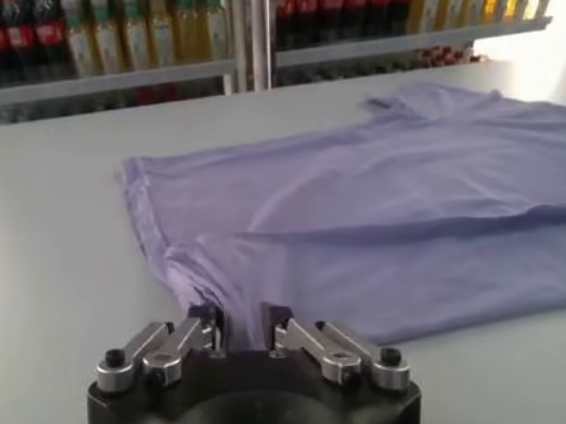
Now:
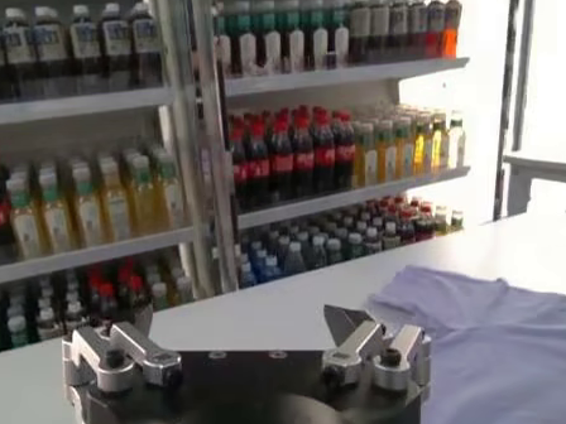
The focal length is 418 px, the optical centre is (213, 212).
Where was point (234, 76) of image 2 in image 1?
out of view
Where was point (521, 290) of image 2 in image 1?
[506, 103]
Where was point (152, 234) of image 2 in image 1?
[195, 62]
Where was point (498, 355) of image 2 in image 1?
[449, 139]
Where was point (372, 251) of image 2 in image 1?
hidden
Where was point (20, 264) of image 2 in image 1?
[78, 81]
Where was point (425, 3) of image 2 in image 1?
out of view
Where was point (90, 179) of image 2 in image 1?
[136, 2]
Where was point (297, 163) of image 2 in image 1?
[348, 0]
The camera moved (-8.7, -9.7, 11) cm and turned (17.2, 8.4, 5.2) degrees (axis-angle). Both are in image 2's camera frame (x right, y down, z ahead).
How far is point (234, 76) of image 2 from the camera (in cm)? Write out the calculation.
In image 1: out of view, so can't triangulate
Depth by eye ≈ 111.6 cm
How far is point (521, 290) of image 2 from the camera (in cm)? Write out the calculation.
In image 1: (506, 103)
Lens distortion: small
Without the rotation = (506, 103) rotated by (-17.2, -8.4, -5.2) degrees = (410, 214)
Shift in x = 410 − 521 = -111 px
Pixels from centre = 410 − 213 = 197 px
Depth = (focal length × move right − pixels from centre × move ahead) / shift = (418 × (-8.7) − 197 × 11) / (-111) = (-3636.6 − 2167) / (-111) = -5803.6 / (-111) = 52.3 cm
